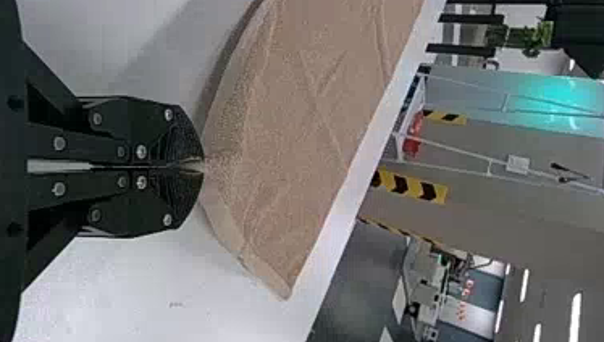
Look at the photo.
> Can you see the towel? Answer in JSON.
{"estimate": true}
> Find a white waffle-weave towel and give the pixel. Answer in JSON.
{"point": null}
